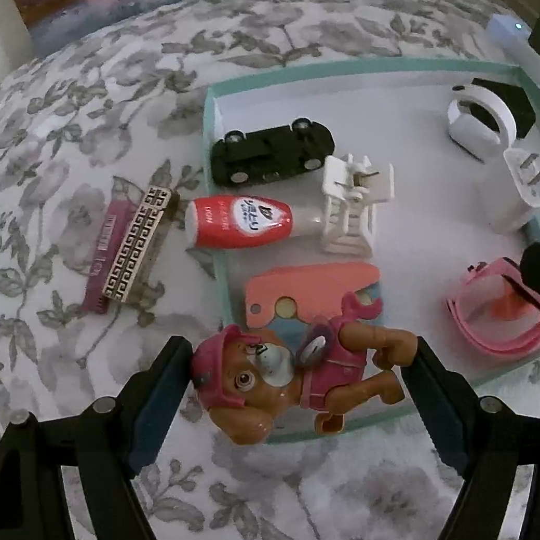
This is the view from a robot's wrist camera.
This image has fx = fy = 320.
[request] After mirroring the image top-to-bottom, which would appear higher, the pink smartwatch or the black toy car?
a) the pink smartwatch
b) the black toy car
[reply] a
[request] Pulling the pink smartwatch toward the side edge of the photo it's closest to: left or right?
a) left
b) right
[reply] b
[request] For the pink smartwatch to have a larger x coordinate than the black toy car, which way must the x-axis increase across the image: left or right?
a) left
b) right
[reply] b
